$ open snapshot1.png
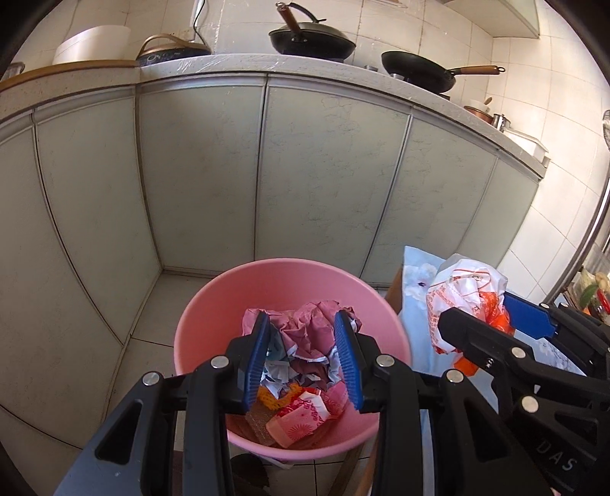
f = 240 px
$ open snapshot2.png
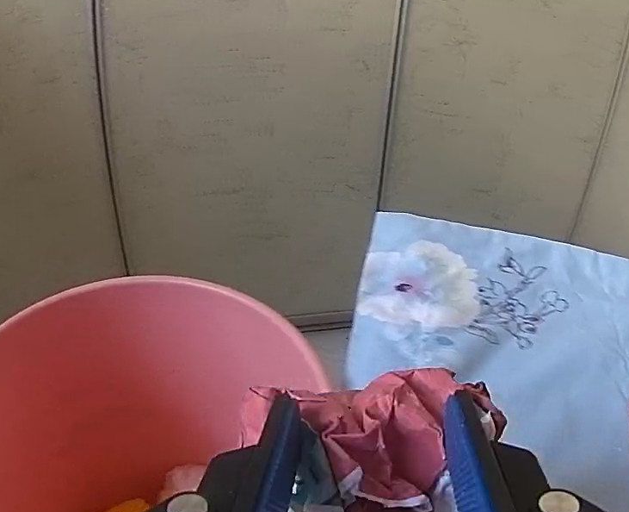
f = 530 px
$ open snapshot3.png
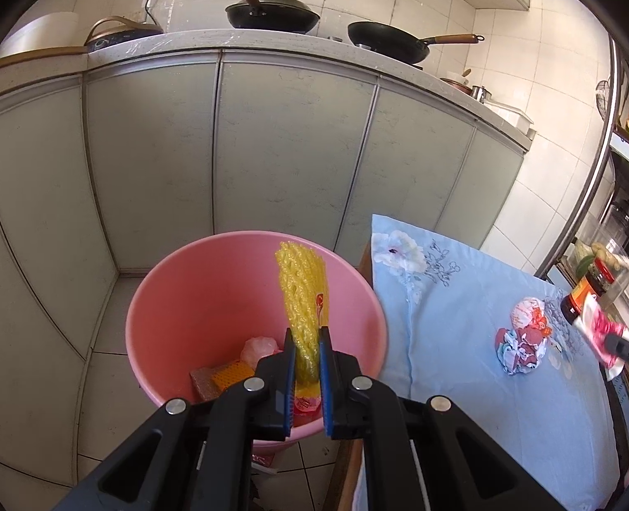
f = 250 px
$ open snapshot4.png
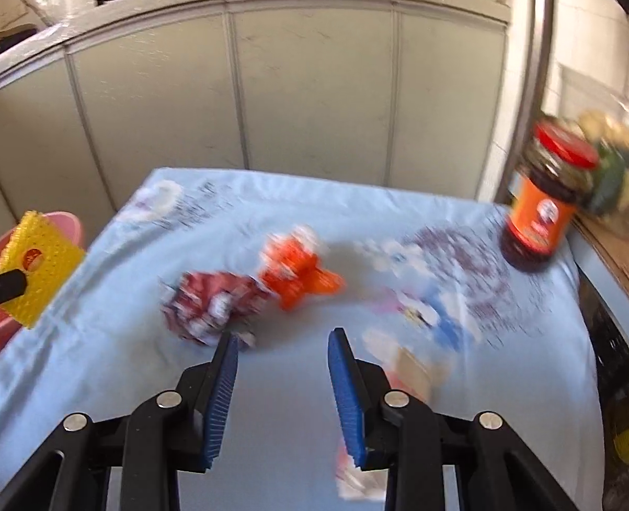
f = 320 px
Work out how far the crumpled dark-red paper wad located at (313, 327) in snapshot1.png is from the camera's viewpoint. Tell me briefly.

Roughly 12.9 cm.

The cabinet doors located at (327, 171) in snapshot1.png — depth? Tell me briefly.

Close to 62.8 cm.

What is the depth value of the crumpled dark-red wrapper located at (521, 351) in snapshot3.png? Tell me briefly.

That's 18.7 cm.

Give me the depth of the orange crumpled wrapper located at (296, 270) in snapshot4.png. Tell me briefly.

The orange crumpled wrapper located at (296, 270) in snapshot4.png sits about 23.0 cm away.

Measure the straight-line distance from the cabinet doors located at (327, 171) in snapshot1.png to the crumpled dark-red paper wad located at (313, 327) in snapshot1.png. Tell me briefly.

They're about 57.7 cm apart.

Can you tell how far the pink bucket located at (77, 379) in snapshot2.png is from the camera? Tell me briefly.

Its depth is about 33.5 cm.

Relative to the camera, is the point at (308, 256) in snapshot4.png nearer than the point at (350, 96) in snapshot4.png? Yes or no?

Yes

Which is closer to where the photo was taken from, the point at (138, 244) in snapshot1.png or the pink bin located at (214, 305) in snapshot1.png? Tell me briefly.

That's the pink bin located at (214, 305) in snapshot1.png.

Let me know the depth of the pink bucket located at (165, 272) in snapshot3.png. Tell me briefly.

22.4 cm.

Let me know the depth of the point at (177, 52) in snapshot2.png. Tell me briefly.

I'd estimate 63.1 cm.

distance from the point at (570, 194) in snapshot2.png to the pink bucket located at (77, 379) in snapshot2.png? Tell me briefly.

That's roughly 85.0 cm.

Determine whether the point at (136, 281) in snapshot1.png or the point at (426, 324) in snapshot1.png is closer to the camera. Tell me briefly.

The point at (426, 324) in snapshot1.png sits closer.

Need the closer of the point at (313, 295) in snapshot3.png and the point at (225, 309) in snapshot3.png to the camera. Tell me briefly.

The point at (313, 295) in snapshot3.png is closer.

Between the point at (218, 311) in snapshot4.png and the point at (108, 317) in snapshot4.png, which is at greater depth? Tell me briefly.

The point at (108, 317) in snapshot4.png is the more distant one.

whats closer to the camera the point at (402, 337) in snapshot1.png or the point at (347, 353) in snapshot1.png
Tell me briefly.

Should be the point at (347, 353) in snapshot1.png.

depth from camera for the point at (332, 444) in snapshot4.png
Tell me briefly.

17.4 cm from the camera.

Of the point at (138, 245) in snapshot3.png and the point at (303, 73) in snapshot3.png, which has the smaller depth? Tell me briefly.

The point at (303, 73) in snapshot3.png, by the look of it.

